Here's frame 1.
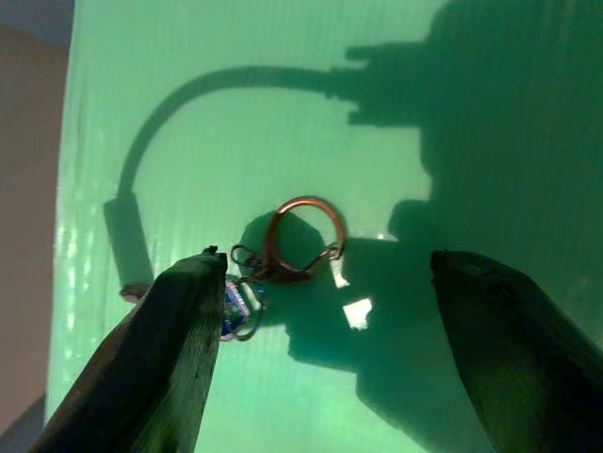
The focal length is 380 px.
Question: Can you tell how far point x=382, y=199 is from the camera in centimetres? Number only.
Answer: 10.9

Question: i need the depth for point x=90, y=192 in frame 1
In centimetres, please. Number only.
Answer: 13.5

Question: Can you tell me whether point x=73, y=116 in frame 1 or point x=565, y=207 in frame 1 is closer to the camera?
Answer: point x=565, y=207 in frame 1

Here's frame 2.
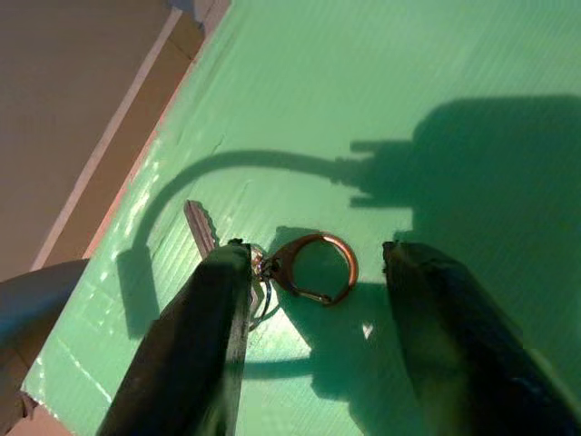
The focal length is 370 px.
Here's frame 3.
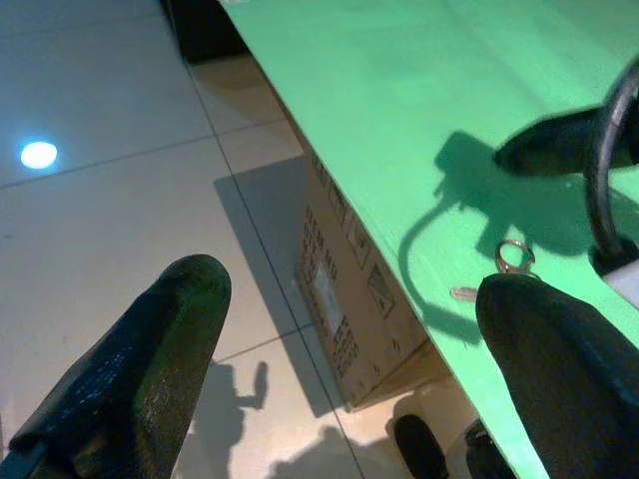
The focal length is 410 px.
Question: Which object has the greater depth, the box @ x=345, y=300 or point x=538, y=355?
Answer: box @ x=345, y=300

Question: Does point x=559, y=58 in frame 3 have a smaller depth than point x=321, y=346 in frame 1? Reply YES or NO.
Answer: NO.

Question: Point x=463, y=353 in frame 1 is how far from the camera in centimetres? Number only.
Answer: 8.6

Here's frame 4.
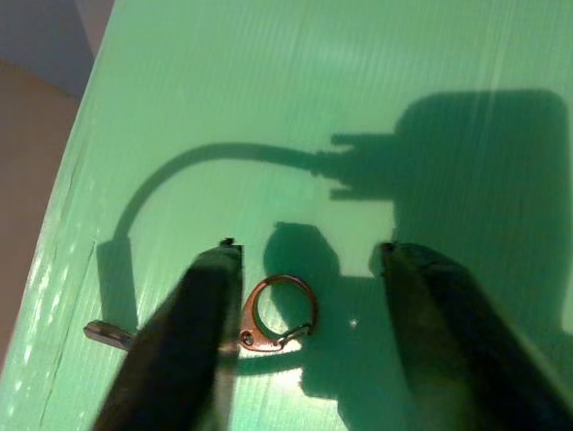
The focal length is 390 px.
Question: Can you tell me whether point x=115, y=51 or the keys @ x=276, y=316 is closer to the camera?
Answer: keys @ x=276, y=316

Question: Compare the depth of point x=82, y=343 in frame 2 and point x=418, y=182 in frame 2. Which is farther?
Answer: point x=82, y=343 in frame 2

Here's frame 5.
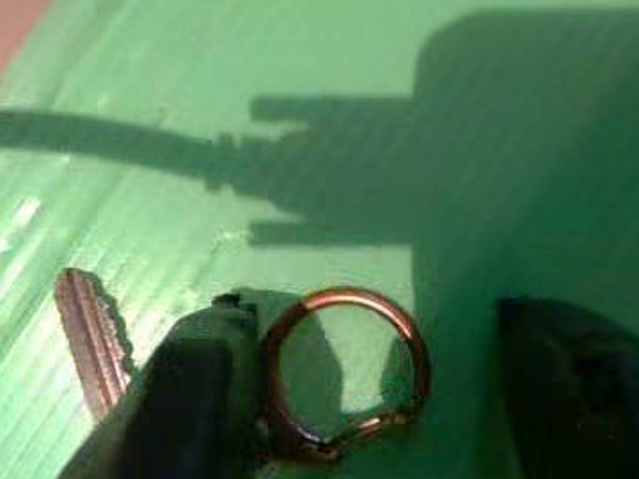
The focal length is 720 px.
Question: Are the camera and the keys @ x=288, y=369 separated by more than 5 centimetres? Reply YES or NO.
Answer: YES.

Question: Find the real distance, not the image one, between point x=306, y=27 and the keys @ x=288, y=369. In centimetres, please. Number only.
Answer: 5.2

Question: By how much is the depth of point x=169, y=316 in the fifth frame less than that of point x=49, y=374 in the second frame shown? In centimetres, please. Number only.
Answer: 3.0

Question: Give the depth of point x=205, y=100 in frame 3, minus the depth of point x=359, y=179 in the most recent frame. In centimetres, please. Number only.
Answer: 91.6

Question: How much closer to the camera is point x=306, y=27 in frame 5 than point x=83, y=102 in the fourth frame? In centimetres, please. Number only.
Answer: 4.5

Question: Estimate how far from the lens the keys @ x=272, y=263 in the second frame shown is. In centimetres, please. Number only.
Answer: 12.2

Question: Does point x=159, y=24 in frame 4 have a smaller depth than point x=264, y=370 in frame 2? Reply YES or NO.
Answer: NO.

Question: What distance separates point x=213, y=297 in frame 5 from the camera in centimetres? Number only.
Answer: 10.8

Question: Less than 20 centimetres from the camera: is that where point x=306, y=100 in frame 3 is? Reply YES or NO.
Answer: NO.

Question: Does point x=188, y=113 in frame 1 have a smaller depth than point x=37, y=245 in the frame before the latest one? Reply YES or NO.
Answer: YES.

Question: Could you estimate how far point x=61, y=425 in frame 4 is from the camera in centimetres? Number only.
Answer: 14.0

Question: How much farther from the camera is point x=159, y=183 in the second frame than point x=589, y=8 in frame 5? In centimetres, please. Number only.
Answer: 2.4

